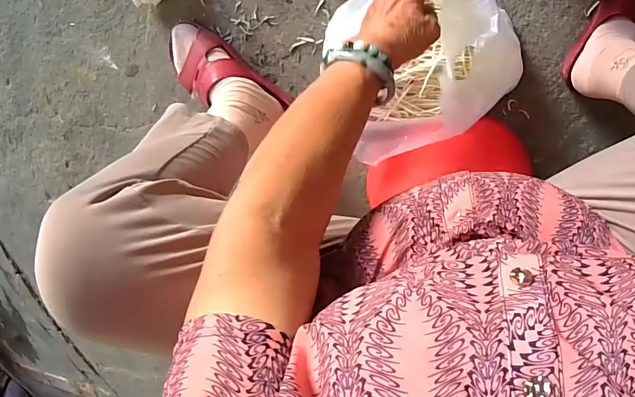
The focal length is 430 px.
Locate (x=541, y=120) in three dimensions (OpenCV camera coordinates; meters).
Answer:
(0.340, -0.115, 0.580)

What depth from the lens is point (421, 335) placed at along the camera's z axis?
7.46 inches

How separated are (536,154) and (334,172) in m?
0.438

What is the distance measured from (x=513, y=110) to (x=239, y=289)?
1.667 ft

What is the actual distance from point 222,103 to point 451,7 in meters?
0.316

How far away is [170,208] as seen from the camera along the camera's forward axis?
33.1 centimetres

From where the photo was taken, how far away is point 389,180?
0.606 m

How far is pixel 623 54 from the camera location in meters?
0.409

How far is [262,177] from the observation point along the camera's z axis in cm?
28.6

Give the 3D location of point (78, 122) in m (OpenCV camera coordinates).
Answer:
(-0.521, -0.138, 0.803)

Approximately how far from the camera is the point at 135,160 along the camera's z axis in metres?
0.353

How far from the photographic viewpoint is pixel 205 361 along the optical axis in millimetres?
207

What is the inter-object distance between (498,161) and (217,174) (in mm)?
374

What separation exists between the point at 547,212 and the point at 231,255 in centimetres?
23.0

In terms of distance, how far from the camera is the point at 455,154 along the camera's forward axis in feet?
1.762

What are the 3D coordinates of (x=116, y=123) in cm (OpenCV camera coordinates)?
(-41.1, -13.4, 78.4)

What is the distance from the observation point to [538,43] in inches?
20.62
